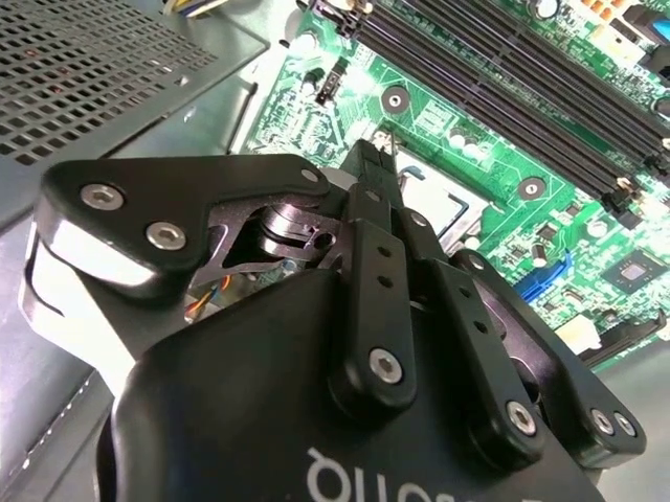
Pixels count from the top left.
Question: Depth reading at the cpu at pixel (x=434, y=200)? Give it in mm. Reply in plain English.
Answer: Its depth is about 196 mm.

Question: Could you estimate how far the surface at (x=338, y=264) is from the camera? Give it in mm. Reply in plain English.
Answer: 103 mm, roughly.

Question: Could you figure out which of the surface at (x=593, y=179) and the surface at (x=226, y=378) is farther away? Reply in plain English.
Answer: The surface at (x=593, y=179) is the farther one.

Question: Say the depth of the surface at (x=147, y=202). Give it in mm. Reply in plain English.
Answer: Roughly 81 mm from the viewpoint.

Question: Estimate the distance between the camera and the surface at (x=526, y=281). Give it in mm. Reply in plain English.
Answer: Close to 216 mm.

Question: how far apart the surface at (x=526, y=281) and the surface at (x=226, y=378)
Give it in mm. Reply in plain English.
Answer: Looks like 193 mm.

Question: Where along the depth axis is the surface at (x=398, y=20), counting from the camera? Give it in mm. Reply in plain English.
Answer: 156 mm or so.

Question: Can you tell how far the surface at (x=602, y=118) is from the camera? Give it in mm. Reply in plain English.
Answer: 162 mm from the camera.

